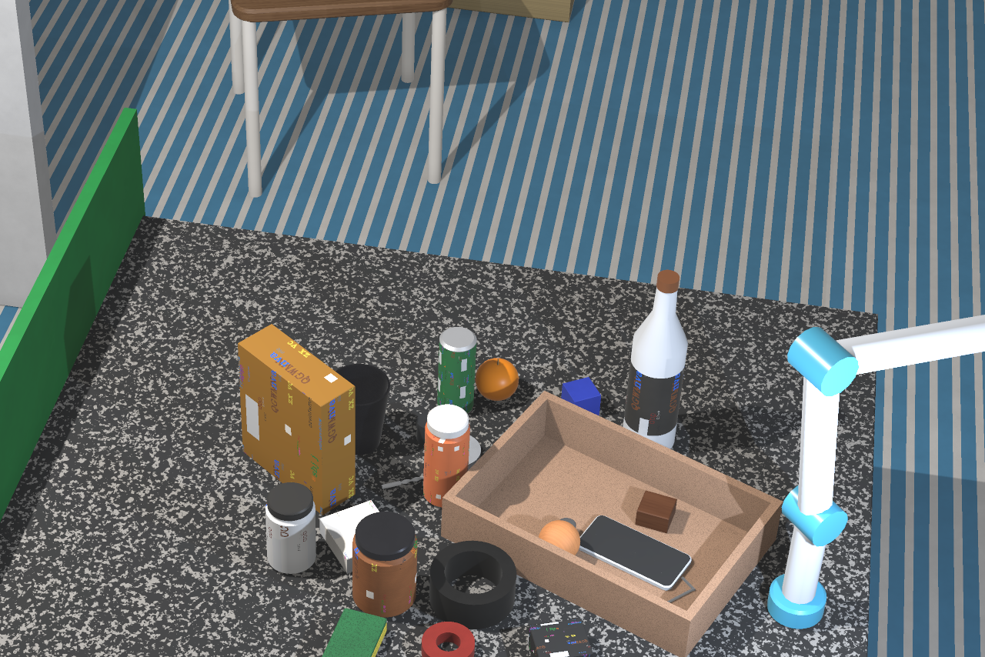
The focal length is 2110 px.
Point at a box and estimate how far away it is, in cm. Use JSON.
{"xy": [297, 417], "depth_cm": 282.7}
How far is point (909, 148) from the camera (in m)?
4.656
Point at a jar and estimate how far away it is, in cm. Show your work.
Pixel: (291, 528)
Edges: (289, 482), (291, 573)
Span in pixels = sqrt((291 - 289)^2 + (573 - 482)^2) = 91 px
Physical span ≈ 12.6 cm
Depth = focal length * physical span / span in pixels = 2110 * 12.6 / 91 = 292.2 cm
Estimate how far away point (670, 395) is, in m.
2.947
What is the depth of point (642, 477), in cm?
296.9
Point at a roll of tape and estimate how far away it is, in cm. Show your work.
Pixel: (448, 635)
Edges: (422, 639), (474, 639)
Span in pixels = 474 - 422 = 52 px
Physical span ≈ 6.7 cm
Depth = focal length * physical span / span in pixels = 2110 * 6.7 / 52 = 271.9 cm
